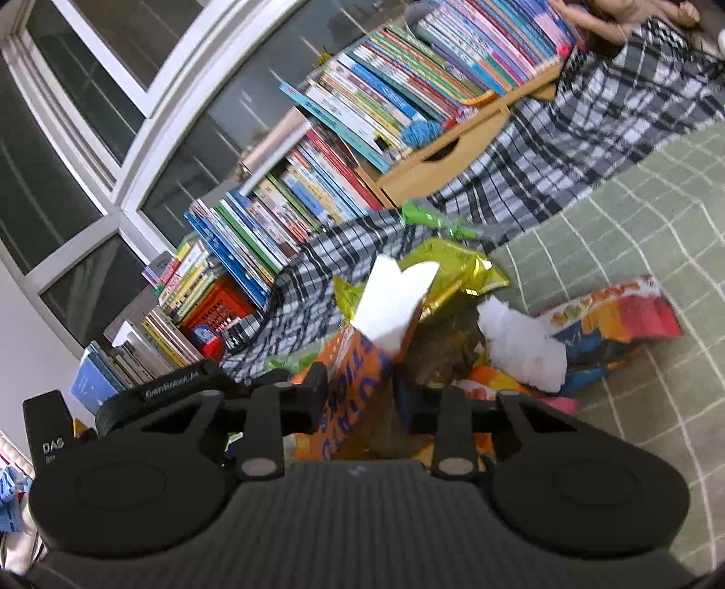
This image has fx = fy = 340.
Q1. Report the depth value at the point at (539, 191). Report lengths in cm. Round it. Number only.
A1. 31

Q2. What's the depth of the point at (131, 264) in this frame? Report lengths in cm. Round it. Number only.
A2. 93

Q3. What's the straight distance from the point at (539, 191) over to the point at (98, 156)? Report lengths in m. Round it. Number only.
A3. 1.28

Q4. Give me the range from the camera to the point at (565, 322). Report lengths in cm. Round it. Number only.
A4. 17

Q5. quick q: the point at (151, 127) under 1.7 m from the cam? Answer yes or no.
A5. yes

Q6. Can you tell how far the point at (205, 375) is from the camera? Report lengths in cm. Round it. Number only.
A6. 17

